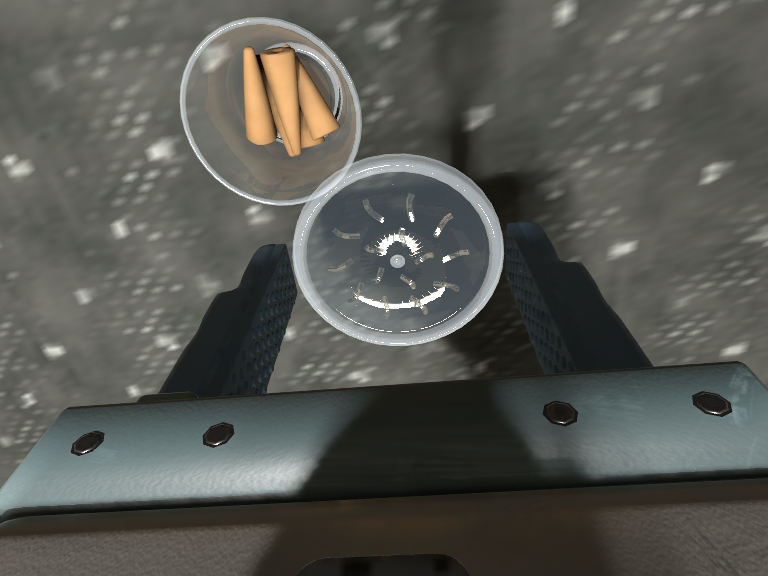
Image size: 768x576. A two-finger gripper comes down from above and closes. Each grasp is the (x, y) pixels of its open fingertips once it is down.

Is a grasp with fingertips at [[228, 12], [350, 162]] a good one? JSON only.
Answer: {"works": true}

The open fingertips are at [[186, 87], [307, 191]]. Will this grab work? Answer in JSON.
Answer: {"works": false, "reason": "slips"}

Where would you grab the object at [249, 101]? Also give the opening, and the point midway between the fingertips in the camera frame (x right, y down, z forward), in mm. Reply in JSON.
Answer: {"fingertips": [[228, 32], [348, 150]], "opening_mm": 68, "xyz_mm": [-40, -84, 211]}

